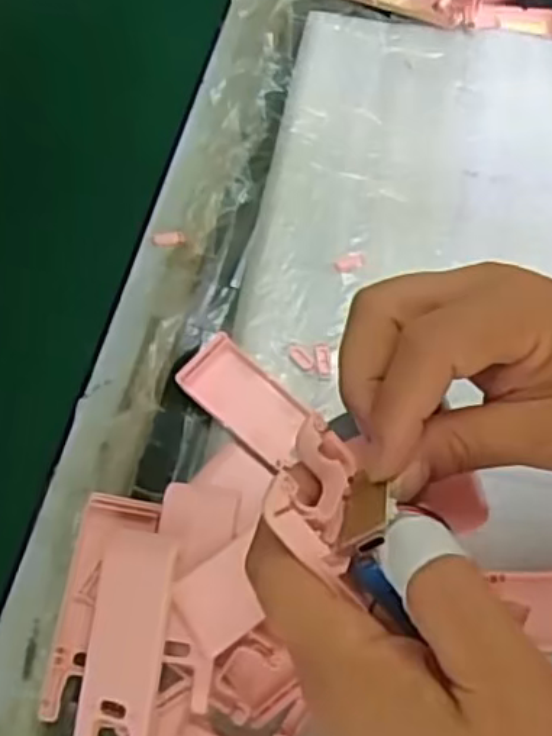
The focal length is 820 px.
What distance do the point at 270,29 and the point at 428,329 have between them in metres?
0.379

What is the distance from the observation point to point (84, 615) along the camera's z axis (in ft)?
1.418

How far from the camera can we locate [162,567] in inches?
16.38

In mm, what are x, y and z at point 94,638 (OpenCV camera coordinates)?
(-87, 129, 420)

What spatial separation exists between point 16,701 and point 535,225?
39.9cm

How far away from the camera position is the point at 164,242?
51.4 cm

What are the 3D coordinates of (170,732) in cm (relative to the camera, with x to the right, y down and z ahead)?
(-4.9, 16.9, 40.9)

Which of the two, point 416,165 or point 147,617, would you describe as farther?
point 416,165

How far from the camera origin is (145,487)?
46.3cm

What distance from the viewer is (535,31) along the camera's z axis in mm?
560

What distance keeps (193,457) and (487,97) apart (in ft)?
1.036

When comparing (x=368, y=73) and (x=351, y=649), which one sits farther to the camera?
(x=368, y=73)

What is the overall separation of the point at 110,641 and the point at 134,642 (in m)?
0.012

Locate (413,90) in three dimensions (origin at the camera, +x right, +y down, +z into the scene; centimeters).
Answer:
(9.6, -19.2, 54.6)

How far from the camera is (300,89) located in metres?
0.538

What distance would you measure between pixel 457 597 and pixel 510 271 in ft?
0.359

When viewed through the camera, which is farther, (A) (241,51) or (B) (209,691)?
(A) (241,51)

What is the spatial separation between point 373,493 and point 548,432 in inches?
2.37

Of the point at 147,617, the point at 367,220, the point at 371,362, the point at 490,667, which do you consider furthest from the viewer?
the point at 367,220

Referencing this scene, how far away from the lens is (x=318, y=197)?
515mm

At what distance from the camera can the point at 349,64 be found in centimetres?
54.6

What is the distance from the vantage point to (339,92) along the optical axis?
0.541 m

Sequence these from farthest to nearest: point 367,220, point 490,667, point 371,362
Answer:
1. point 367,220
2. point 371,362
3. point 490,667
